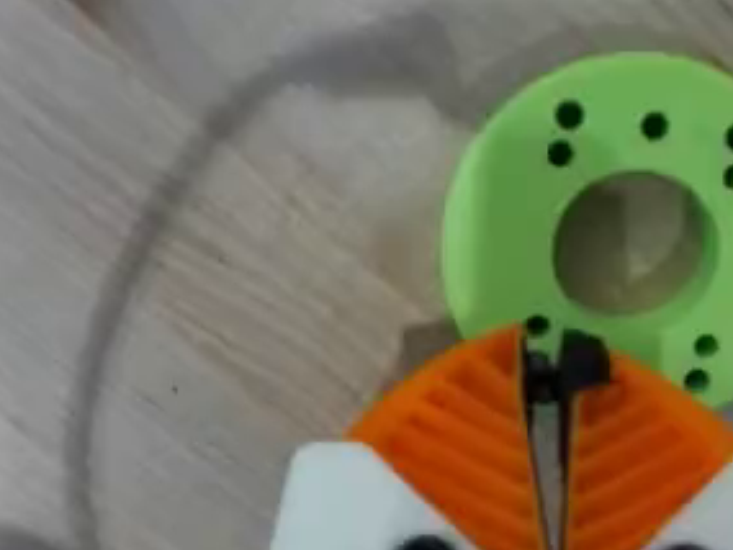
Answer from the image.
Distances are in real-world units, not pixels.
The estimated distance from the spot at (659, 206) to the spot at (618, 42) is 4.0 cm.
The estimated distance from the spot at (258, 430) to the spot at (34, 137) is 8.7 cm.
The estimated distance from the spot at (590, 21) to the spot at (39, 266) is 14.4 cm.
